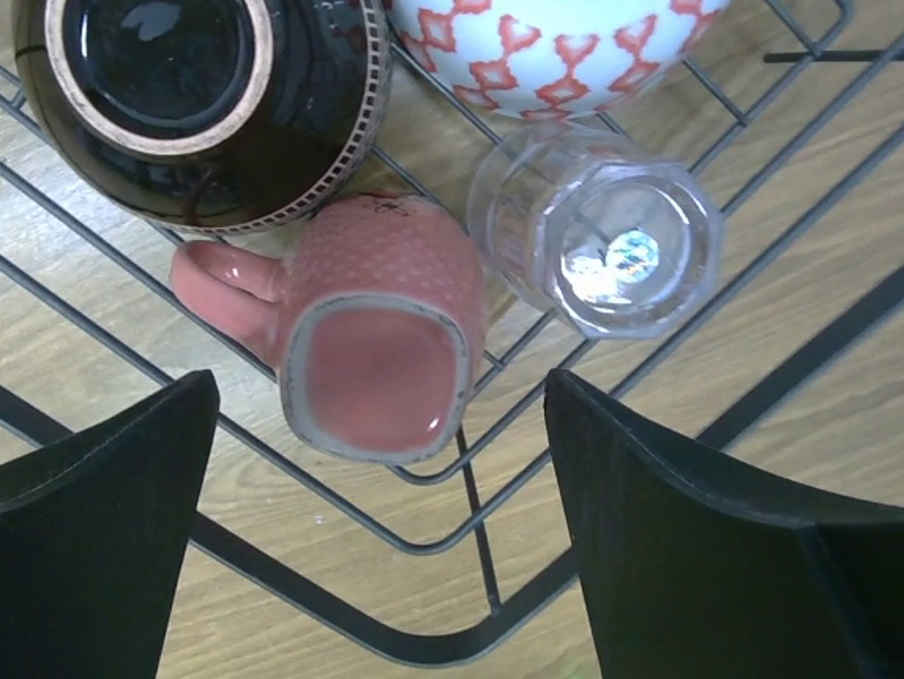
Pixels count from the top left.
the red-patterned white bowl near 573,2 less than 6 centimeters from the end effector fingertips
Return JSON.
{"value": false}
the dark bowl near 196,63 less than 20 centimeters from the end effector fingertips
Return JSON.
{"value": true}
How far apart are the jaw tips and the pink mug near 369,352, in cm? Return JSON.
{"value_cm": 1.2}
